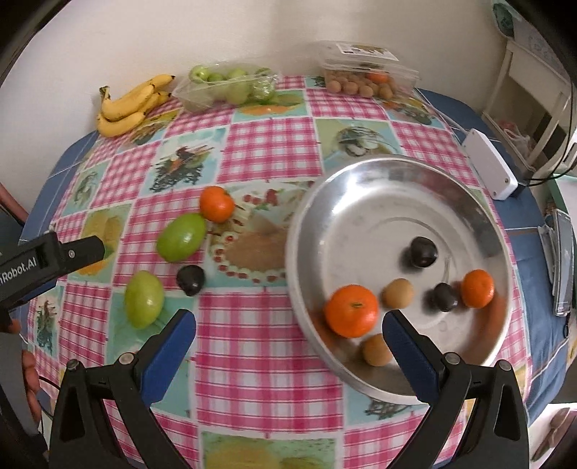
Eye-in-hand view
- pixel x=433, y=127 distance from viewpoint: 270 millimeters
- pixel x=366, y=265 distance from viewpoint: 188 millimeters
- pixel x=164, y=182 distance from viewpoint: 251 millimeters
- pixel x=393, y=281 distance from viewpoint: 164 millimeters
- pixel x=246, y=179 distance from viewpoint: 238 millimeters
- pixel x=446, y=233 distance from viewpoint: 193 millimeters
